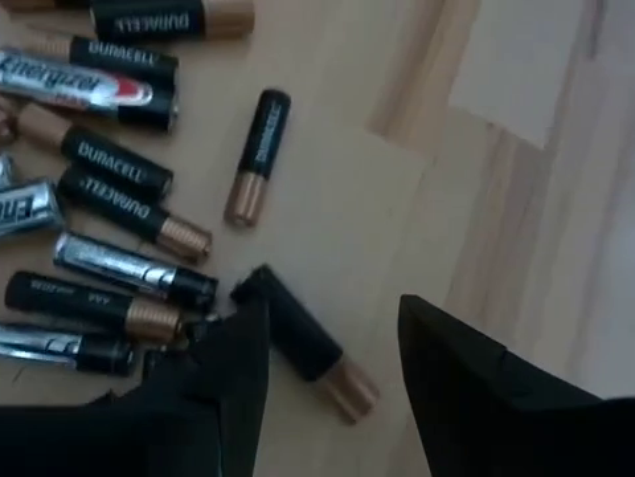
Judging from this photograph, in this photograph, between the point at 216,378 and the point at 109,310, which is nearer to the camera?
the point at 216,378

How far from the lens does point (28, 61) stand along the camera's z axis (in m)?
0.111

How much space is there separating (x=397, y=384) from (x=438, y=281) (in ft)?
0.115

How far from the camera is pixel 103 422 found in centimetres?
3.4

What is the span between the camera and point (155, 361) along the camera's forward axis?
108 millimetres

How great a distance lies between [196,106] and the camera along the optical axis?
0.438ft

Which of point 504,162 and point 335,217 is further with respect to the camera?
point 504,162

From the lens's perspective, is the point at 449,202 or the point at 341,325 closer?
the point at 341,325

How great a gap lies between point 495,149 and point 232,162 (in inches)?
3.74

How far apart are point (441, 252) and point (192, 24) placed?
4.17 inches

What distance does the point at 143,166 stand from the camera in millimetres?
116

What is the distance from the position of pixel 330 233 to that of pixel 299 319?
0.031 m

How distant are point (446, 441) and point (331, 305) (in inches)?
2.24

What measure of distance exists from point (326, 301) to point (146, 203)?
5.9 cm

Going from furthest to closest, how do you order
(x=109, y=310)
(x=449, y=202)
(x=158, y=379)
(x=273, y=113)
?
(x=449, y=202)
(x=273, y=113)
(x=109, y=310)
(x=158, y=379)

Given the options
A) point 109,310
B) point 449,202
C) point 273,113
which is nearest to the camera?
point 109,310

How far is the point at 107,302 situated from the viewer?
0.106 metres

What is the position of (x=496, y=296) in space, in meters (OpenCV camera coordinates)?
(0.059, 0.019, 0.146)

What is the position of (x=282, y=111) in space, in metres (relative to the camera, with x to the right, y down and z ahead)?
(-0.011, -0.038, 0.131)

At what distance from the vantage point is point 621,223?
6.60 inches

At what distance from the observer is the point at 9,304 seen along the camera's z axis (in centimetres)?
10.2

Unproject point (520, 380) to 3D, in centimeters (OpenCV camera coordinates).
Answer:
(3.0, 2.1, 6.6)

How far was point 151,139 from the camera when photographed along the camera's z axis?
0.417ft
